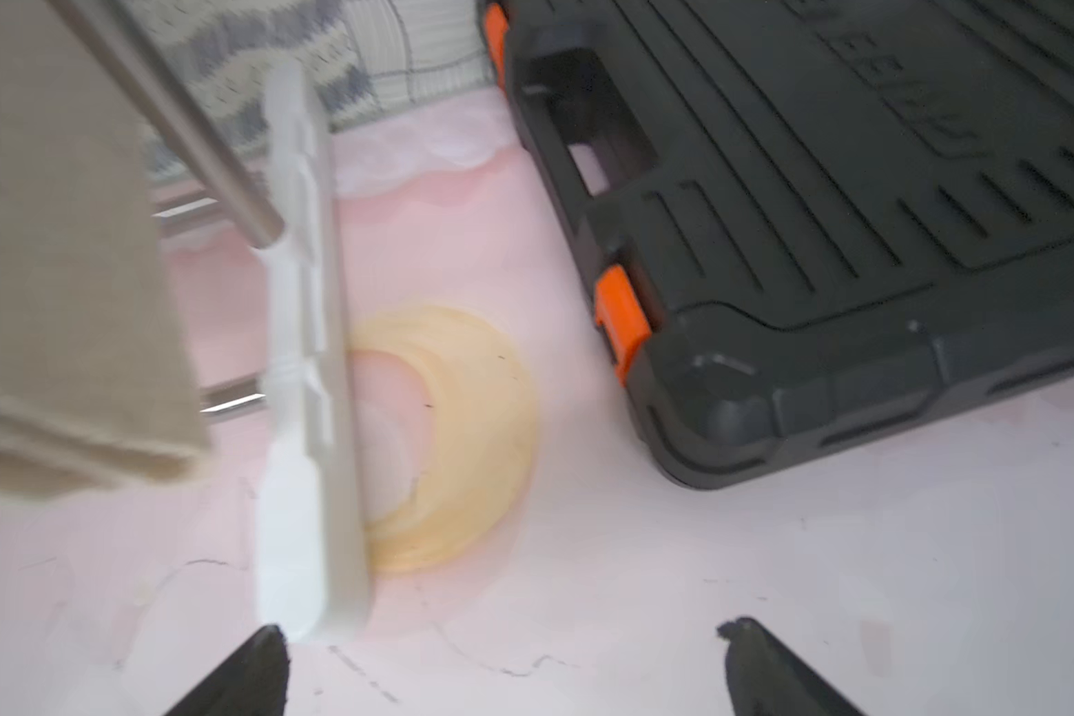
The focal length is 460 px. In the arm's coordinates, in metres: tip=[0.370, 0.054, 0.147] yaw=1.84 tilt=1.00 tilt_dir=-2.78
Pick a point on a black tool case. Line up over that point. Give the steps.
Black tool case: at (878, 217)
Where the gripper would land: (548, 663)
Offset right in the picture ≈ 0.150 m
Offset up in the picture ≈ 0.152 m
Picture right, in the arm's axes = (cos(yaw), sin(yaw)) = (cos(1.84), sin(1.84)) = (-0.266, 0.964)
Picture up, in the arm's axes = (-sin(yaw), cos(yaw)) = (-0.964, -0.266)
Move = offset right * picture right + offset up * picture up = 0.150 * (-0.266, 0.964) + 0.152 * (-0.964, -0.266) = (-0.186, 0.104) m
Target = tip + move = (0.370, 0.054) + (-0.186, 0.104) = (0.184, 0.158) m
Length of the move = sqrt((-0.186)^2 + 0.104^2) = 0.213 m
Lined up before moving (within 0.02 m)? 0.213 >= 0.02, so no
